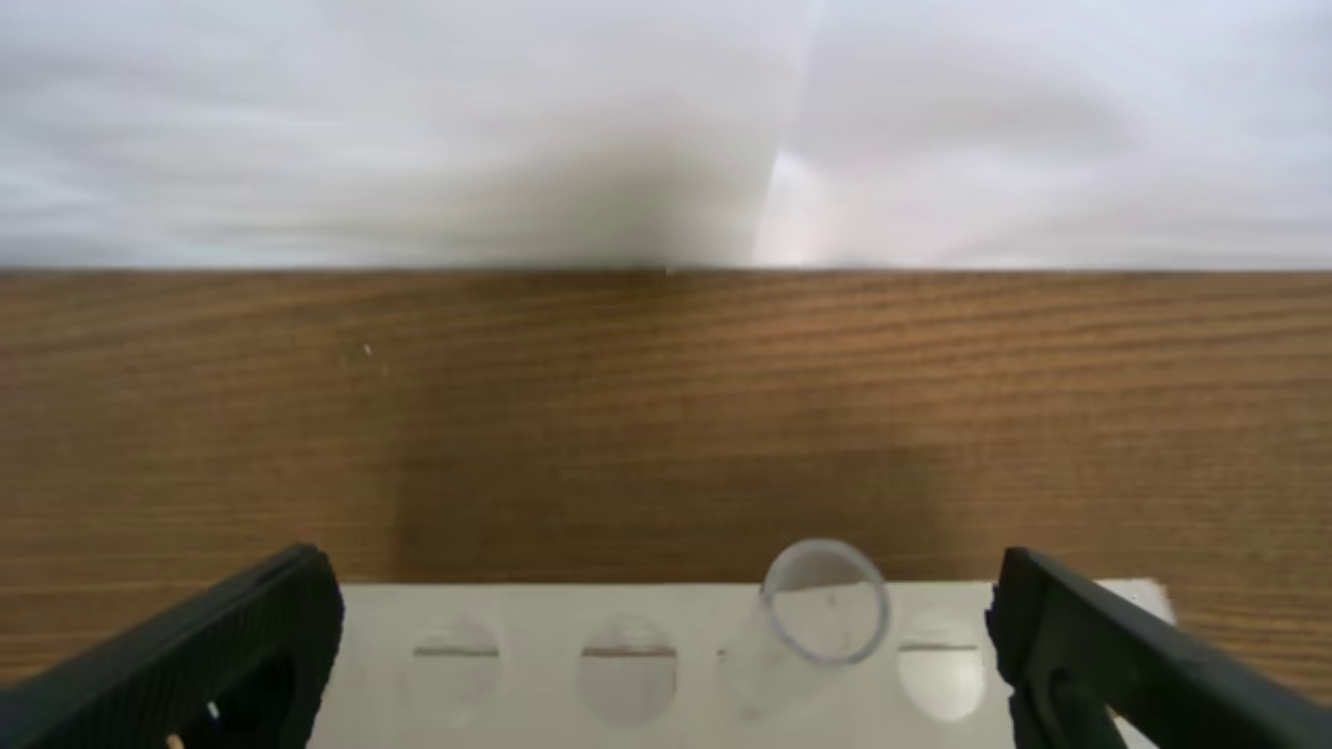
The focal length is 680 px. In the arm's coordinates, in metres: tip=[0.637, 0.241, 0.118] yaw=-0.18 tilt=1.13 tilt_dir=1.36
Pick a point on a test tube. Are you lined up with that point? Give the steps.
Test tube: pixel (771, 666)
Where the gripper would land, going straight down: (668, 624)
Offset right in the image ~ 0.019 m
Offset up in the image ~ -0.007 m
Image right, in the arm's axes = (cos(yaw), sin(yaw)) = (cos(-0.18), sin(-0.18)) = (0.984, -0.179)
Image up, in the arm's axes = (-sin(yaw), cos(yaw)) = (0.179, 0.984)
Move = offset right * image right + offset up * image up = 0.019 * (0.984, -0.179) + (-0.007) * (0.179, 0.984) = (0.017, -0.010) m
Goal = tip + move = (0.637, 0.241) + (0.017, -0.010) = (0.654, 0.231) m
Distance to move = sqrt(0.017**2 + (-0.010)**2) = 0.01972 m
Lined up (within 0.02 m)? 0.01972 < 0.02, so yes
